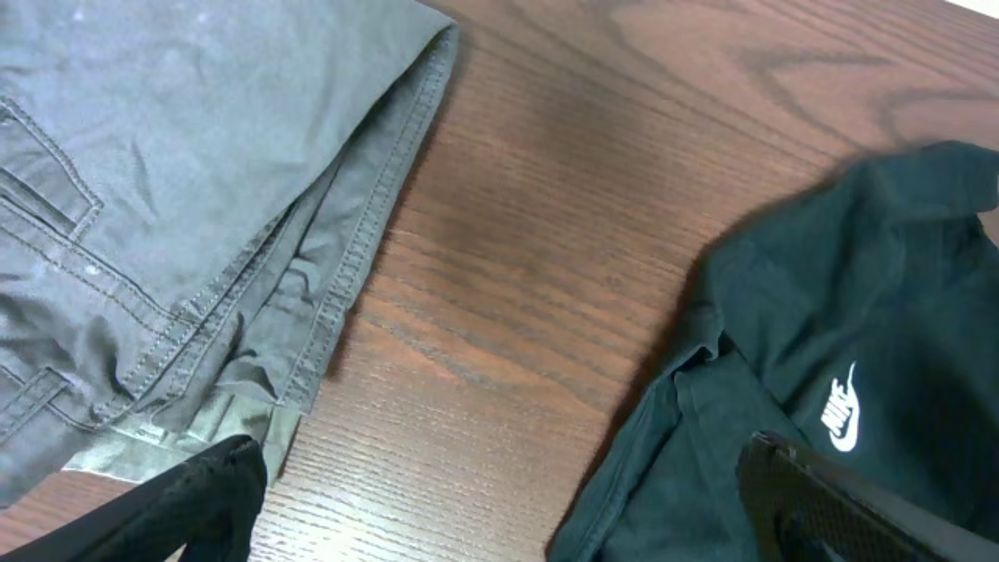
required lateral move for the logo at pixel (840, 416): Right.
required lateral move for the black fabric at pixel (845, 305): Right.
axial distance tip to the logo at pixel (840, 416): 15.5 cm.
